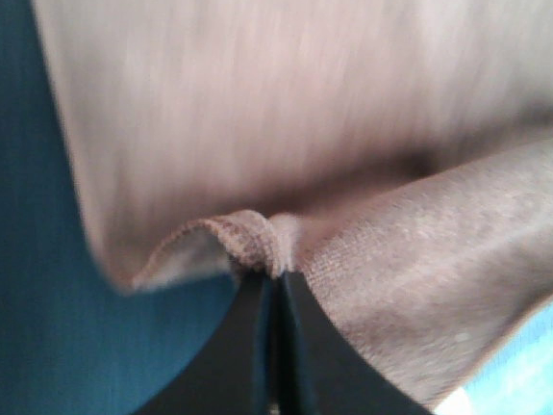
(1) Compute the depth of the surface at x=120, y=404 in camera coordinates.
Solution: That's 18.4 centimeters.
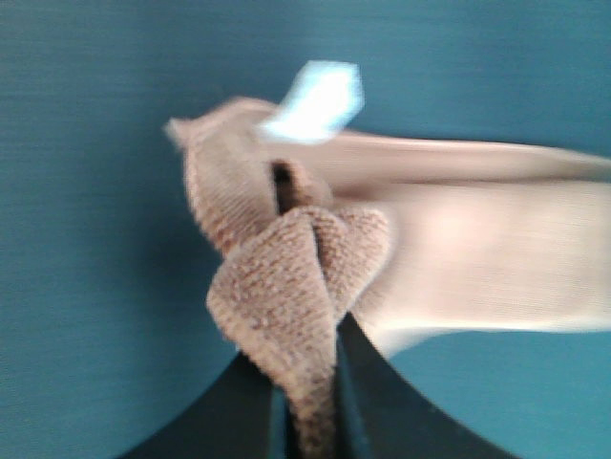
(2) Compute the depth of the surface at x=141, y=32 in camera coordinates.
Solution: That's 23.0 centimeters.
